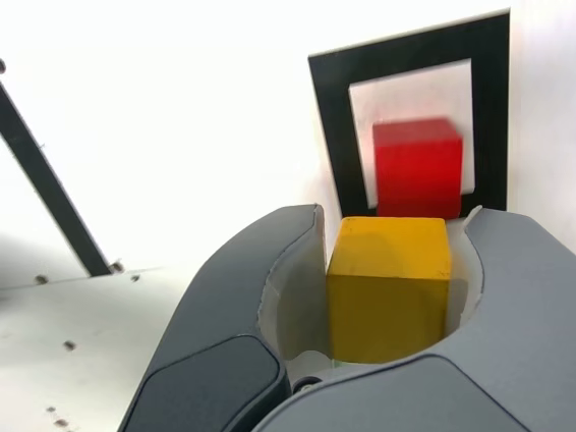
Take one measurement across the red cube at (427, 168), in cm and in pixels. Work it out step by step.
True span ~ 3.9 cm
Endpoints: (376, 168), (461, 168)
Span in the image = 461 - 376 = 85 px
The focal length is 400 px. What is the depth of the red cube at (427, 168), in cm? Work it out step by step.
Depth = focal length * true span / span in the image = 400 * 3.9 / 85 = 18.4 cm
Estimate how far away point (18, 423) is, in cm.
39.3
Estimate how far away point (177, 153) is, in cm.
23.3
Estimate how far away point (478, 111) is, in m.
0.208
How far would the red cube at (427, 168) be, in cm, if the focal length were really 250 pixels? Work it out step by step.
Depth = focal length * true span / span in the image = 250 * 3.9 / 85 = 11.5 cm
